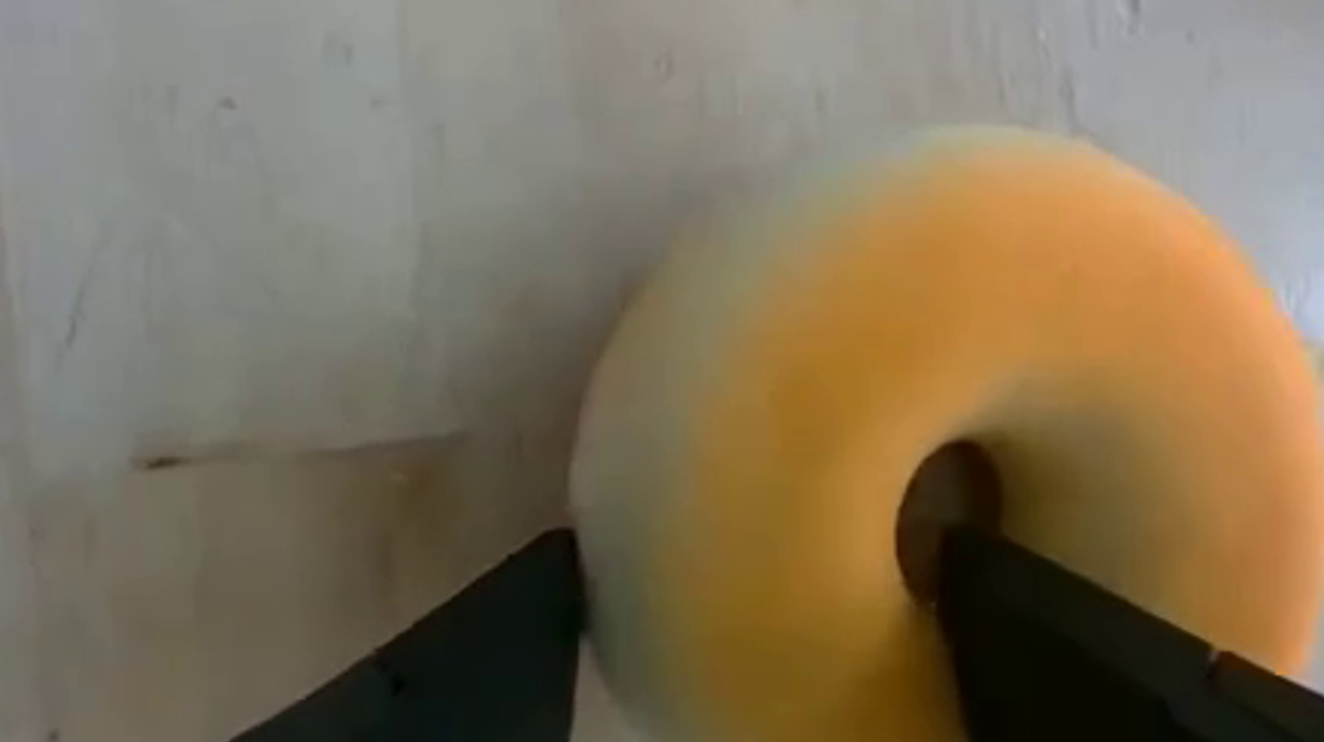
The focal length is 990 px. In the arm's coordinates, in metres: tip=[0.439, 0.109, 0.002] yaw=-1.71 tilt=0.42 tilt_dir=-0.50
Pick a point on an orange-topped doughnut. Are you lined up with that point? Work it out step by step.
Orange-topped doughnut: pixel (968, 483)
Spot straight below the gripper: (786, 585)
Gap right in the image ~ 0.021 m
Gap up in the image ~ 0.011 m
Image right, in the arm's axes = (cos(yaw), sin(yaw)) = (cos(-1.71), sin(-1.71)) = (-0.139, -0.990)
Image up, in the arm's axes = (-sin(yaw), cos(yaw)) = (0.990, -0.139)
Move = gap right * image right + gap up * image up = 0.021 * (-0.139, -0.990) + 0.011 * (0.990, -0.139) = (0.008, -0.022) m
New position = tip + move = (0.439, 0.109) + (0.008, -0.022) = (0.447, 0.087) m
Length of the move = sqrt(0.008**2 + (-0.022)**2) = 0.023 m
Lined up (within 0.02 m)? 0.023 >= 0.02, so no
